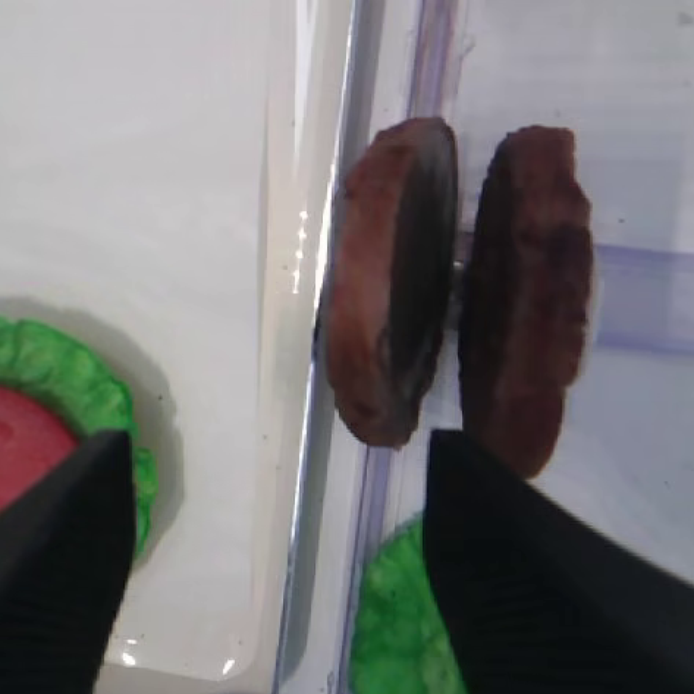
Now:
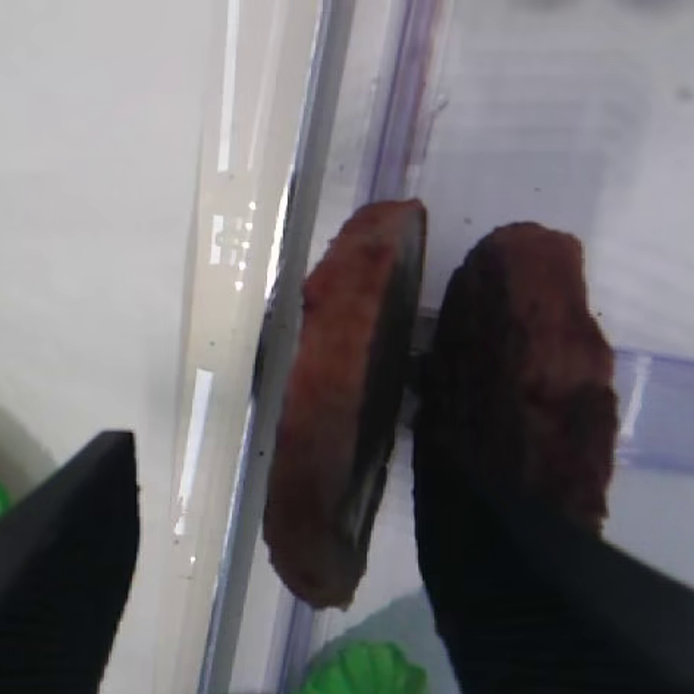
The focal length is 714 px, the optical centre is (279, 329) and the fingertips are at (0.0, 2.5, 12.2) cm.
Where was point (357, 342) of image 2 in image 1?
[386, 215]
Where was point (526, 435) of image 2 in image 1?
[521, 269]
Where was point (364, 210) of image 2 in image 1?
[395, 126]
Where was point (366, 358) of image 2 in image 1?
[394, 227]
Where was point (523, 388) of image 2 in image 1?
[518, 233]
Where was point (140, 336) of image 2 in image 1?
[226, 263]
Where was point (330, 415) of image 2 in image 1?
[369, 272]
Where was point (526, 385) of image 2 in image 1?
[520, 230]
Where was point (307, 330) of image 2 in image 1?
[350, 212]
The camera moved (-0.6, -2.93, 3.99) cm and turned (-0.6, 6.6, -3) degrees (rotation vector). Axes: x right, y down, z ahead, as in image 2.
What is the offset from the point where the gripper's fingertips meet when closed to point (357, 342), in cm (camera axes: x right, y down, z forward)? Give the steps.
Match in image 1: (386, 215)
Lens distortion: small
Corrected for the turn = (386, 215) rotated by (0.6, -6.6, 3) degrees = (309, 212)
Shift in y = 212 - 342 = -130 px
Pixels from centre = 212 - 329 = -117 px
Depth = (focal length * move down - pixels from centre * move ahead) / shift = (714 * (-2.93) - (-117) * 3.99) / (-130) = (-2092.02 - (-466.83)) / (-130) = -1625.19 / (-130) = 12.5 cm
Right of the camera = (x - centre x) * depth / focal length = (357 - 279) * 12.5 / 714 = 1.4 cm
Down from the camera = (y - centre y) * depth / focal length = (342 - 329) * 12.5 / 714 = 0.2 cm
From the fingertips = (right, down, depth) - fingertips = (1.4, 0.2, 12.5) - (0.0, 2.5, 12.2) = (1.4, -2.3, 0.3) cm
Would the fingertips close on that exact spot? no
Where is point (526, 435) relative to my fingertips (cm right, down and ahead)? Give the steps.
Match in image 1: (521, 269)
Lens distortion: small
Corrected for the turn = (521, 269) rotated by (0.6, -6.6, 3) degrees = (435, 274)
Shift in y = 274 - 435 = -161 px
Pixels from centre = 274 - 329 = -55 px
Depth = (focal length * move down - pixels from centre * move ahead) / shift = (714 * (-2.93) - (-55) * 3.99) / (-161) = (-2092.02 - (-219.45)) / (-161) = -1872.57 / (-161) = 11.6 cm
Right of the camera = (x - centre x) * depth / focal length = (526 - 279) * 11.6 / 714 = 4.0 cm
Down from the camera = (y - centre y) * depth / focal length = (435 - 329) * 11.6 / 714 = 1.7 cm
From the fingertips = (right, down, depth) - fingertips = (4.0, 1.7, 11.6) - (0.0, 2.5, 12.2) = (4.0, -0.8, -0.6) cm
Would the fingertips close on that exact spot? maybe
